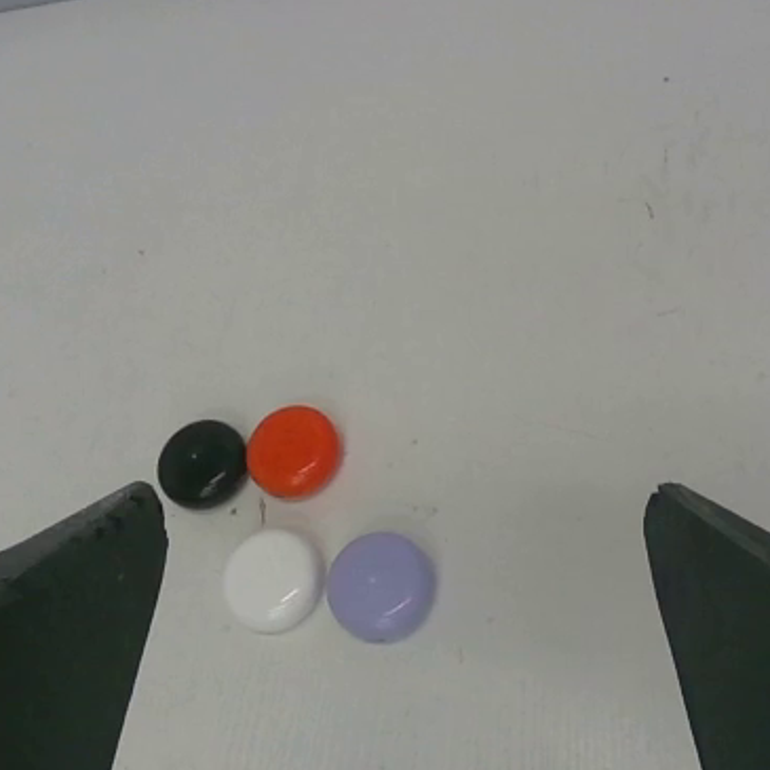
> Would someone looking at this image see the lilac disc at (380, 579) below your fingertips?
Yes.
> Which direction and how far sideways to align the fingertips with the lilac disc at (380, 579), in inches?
Just about 0.5 inches to the left.
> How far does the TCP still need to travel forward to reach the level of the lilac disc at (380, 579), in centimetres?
9.2 centimetres.
